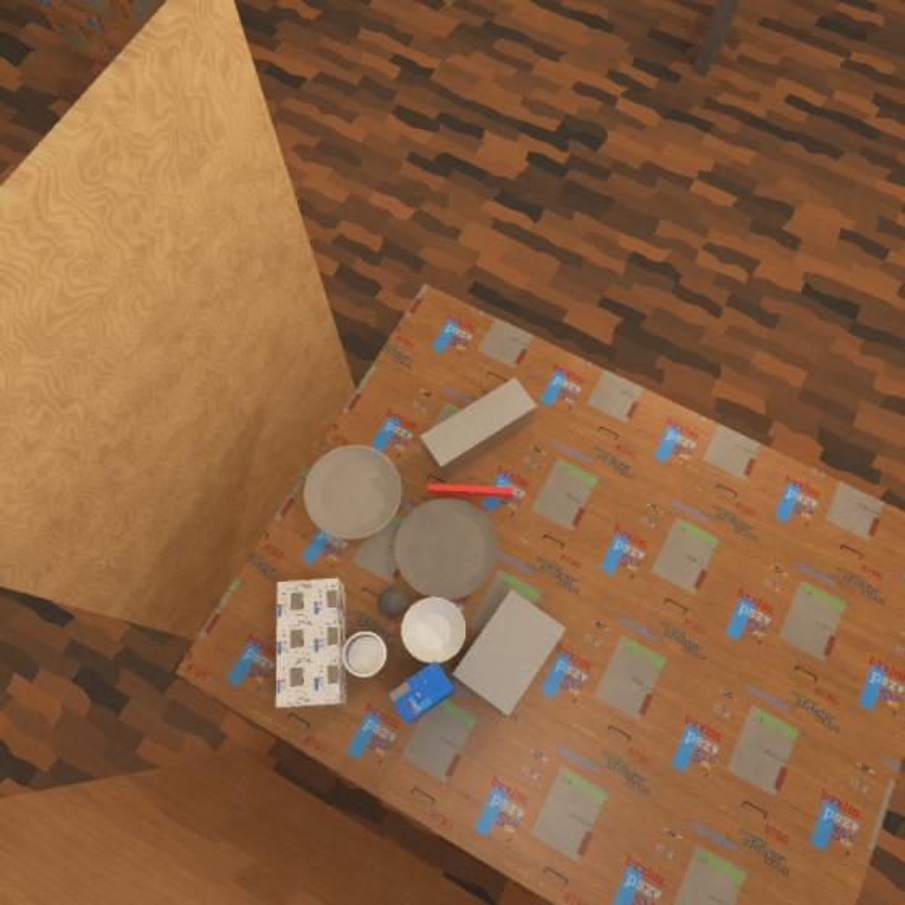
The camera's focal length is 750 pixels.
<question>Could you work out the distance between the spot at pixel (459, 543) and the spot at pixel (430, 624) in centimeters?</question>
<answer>approximately 13 cm</answer>
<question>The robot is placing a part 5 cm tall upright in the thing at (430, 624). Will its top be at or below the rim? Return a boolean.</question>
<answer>false</answer>
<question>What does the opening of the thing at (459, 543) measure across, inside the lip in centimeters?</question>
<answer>approximately 15 cm</answer>
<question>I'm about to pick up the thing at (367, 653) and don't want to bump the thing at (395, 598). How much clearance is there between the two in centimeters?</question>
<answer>approximately 3 cm</answer>
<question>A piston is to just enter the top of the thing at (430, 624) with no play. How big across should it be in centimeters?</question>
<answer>approximately 9 cm</answer>
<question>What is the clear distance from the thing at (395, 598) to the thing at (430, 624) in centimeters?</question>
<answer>approximately 1 cm</answer>
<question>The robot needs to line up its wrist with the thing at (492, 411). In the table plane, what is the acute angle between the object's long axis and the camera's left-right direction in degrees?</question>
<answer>approximately 34°</answer>
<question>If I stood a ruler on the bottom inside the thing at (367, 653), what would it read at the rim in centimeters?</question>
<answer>approximately 3 cm</answer>
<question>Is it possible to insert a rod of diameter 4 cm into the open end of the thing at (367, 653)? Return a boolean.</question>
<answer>true</answer>
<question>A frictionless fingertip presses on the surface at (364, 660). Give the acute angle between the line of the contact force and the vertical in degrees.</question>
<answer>approximately 0°</answer>
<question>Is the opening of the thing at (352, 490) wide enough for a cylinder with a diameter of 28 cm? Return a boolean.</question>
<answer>false</answer>
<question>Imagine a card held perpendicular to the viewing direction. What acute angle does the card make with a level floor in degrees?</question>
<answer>approximately 19°</answer>
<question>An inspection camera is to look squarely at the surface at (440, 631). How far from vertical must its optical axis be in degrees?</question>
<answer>approximately 0°</answer>
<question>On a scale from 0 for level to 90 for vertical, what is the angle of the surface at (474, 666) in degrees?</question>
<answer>approximately 0°</answer>
